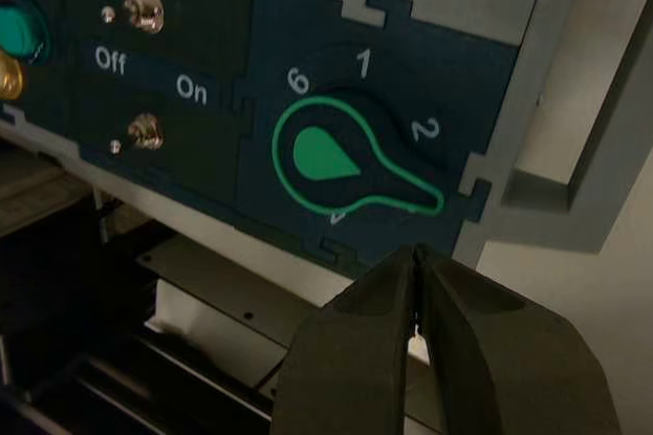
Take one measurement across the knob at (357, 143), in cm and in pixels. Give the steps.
Actual size ≈ 3.5 cm
Edge pixels: (357, 209), (358, 107)
Apparent size = sqrt((358 - 357)^2 + (209 - 107)^2) = 102 px
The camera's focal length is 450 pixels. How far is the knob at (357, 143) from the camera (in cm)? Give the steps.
Distance = focal length * actual size / apparent size = 450 * 3.5 / 102 = 15.4 cm
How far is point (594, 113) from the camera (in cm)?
21.9
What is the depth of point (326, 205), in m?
0.160
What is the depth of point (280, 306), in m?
0.525
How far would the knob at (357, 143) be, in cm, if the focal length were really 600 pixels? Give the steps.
Distance = focal length * actual size / apparent size = 600 * 3.5 / 102 = 20.6 cm
